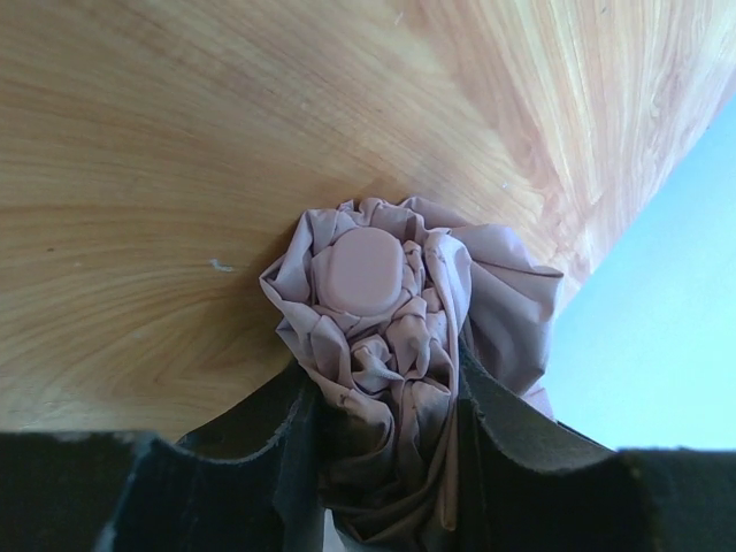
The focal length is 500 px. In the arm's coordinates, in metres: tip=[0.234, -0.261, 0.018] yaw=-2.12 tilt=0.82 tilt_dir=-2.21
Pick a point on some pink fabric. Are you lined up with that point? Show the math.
Pink fabric: pixel (475, 298)
Where the gripper would land if lowered straight down: (351, 308)
Gap right in the image ≈ 0.016 m
Gap up in the image ≈ 0.022 m
Image right, in the arm's axes = (cos(yaw), sin(yaw)) = (cos(-2.12), sin(-2.12)) = (-0.522, -0.853)
Image up, in the arm's axes = (-sin(yaw), cos(yaw)) = (0.853, -0.522)
Move = gap right · image right + gap up · image up = 0.016 · (-0.522, -0.853) + 0.022 · (0.853, -0.522) = (0.010, -0.025) m
New position = tip + move = (0.234, -0.261) + (0.010, -0.025) = (0.244, -0.286) m
Length of the move = √(0.010² + (-0.025)²) = 0.027 m
Lined up (within 0.02 m)? 0.027 ≥ 0.02, so no
